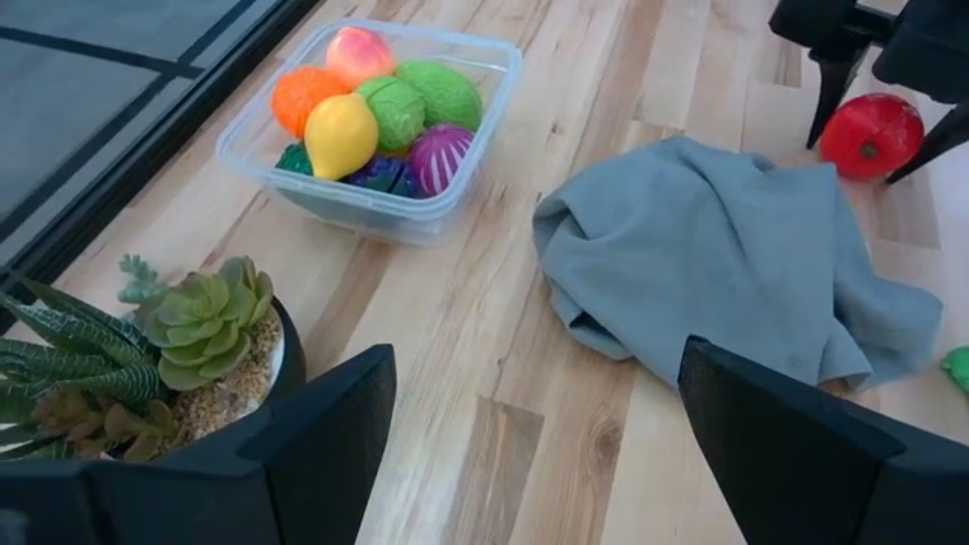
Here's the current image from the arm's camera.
An arrow in the image starts at the green ball at 456,108 and ends at the potted succulent at 137,383. Ignoring vertical movement, which way does it point, left or right? Left.
Nudge the red toy apple at 872,135 a little rightward in the picture: are the green ball at 456,108 and the red toy apple at 872,135 then further apart or closer together? Further apart.
For the red toy apple at 872,135 to come late in a sideways sweep across the picture, which side should the sweep start on, left or right? Left.
Scanning this photo from top to bottom, which do you reach first, the green ball at 456,108 or the potted succulent at 137,383? The green ball.
Seen from the wrist camera, if the potted succulent at 137,383 were carried over to a box held by the gripper, which way would the potted succulent at 137,383 move, left or right? Right.
To drag a selection box from the center of the potted succulent at 137,383 to the center of the green ball at 456,108 in top-origin pixel coordinates, would the y displacement be positive or negative? Negative.
